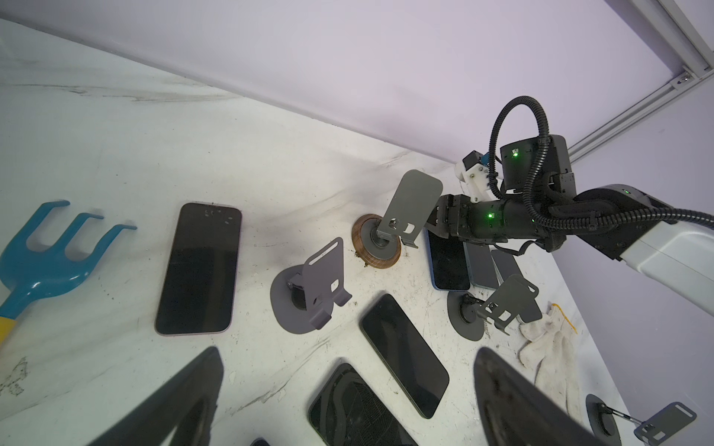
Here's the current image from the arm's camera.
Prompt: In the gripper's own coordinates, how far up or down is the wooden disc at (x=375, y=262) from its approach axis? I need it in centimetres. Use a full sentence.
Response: The up/down offset of the wooden disc at (x=375, y=262) from the tool axis, in the gripper's frame, is 15.2 centimetres down.

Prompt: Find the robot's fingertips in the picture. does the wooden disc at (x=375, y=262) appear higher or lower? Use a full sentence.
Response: In the picture, the wooden disc at (x=375, y=262) appears higher than the robot's fingertips.

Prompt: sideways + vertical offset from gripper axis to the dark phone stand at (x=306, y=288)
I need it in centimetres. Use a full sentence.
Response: To line the gripper up with the dark phone stand at (x=306, y=288) in its own frame, it should move 4.5 centimetres left and 8.3 centimetres down.

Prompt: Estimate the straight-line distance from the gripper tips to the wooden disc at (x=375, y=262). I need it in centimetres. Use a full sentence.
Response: Measured from the fingertips, the wooden disc at (x=375, y=262) is 31.1 centimetres away.

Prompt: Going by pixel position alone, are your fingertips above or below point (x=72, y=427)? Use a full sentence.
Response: The fingertips appear above point (x=72, y=427) in the image.

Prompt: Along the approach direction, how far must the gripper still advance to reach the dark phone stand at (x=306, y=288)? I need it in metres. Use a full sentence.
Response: The forward distance from the fingertips along the approach axis to the dark phone stand at (x=306, y=288) is 0.132 metres.

